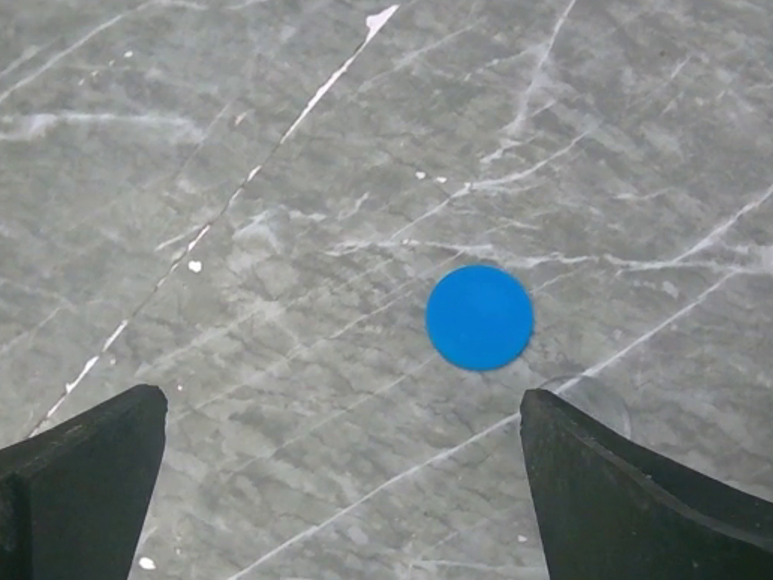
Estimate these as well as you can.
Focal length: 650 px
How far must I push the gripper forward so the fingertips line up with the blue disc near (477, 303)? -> 5 in
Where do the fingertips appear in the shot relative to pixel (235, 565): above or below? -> Above
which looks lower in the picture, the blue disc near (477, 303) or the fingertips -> The fingertips
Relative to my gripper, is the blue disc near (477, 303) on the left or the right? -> Right
